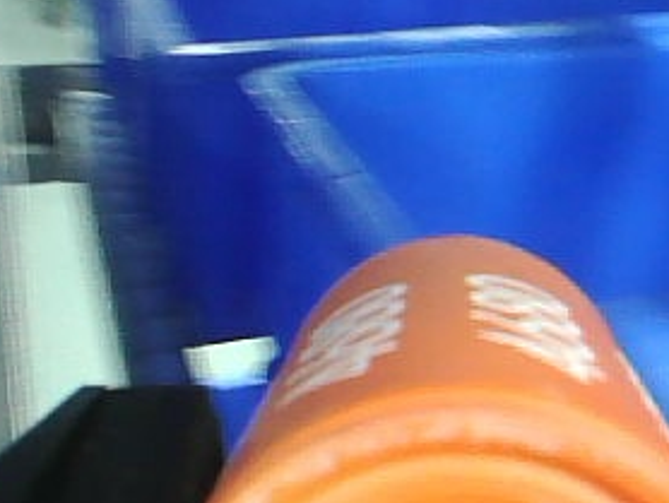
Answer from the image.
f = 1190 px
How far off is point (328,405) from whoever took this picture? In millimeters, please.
~97 mm
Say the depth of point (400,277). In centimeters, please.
~13 cm
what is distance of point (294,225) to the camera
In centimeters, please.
~51 cm
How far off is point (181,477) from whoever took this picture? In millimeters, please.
~107 mm
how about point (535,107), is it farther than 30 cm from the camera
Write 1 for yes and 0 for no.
1
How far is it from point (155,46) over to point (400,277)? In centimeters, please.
~49 cm
